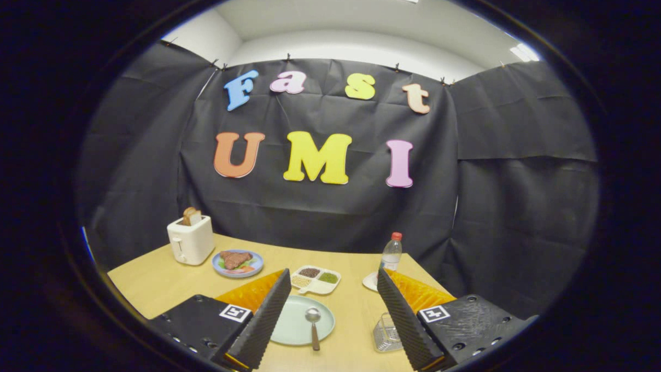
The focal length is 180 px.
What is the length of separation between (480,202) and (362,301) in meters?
0.853

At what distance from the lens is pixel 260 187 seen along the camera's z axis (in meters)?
0.917

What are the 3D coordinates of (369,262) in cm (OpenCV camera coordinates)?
(16.4, 38.0, 68.0)

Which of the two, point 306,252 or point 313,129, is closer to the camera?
point 306,252

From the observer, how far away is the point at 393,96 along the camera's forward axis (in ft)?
3.175

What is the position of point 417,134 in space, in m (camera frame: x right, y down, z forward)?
(0.529, -0.368, 0.943)

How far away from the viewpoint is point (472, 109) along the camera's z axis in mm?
724

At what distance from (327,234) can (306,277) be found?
0.418 meters

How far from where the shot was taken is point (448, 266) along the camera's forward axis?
0.824 meters

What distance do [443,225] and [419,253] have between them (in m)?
0.249

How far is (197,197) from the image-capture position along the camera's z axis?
0.852 m

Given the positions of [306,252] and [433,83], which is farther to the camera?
[433,83]

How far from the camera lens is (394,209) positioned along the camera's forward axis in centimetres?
94.9

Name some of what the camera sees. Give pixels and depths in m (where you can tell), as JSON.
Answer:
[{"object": "tabletop", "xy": [150, 277]}, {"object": "small white saucer", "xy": [370, 282], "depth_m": 0.509}]

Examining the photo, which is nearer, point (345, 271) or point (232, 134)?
point (345, 271)

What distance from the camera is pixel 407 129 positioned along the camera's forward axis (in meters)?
0.963

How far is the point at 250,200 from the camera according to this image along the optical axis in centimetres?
90.6

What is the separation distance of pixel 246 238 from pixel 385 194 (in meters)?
0.838
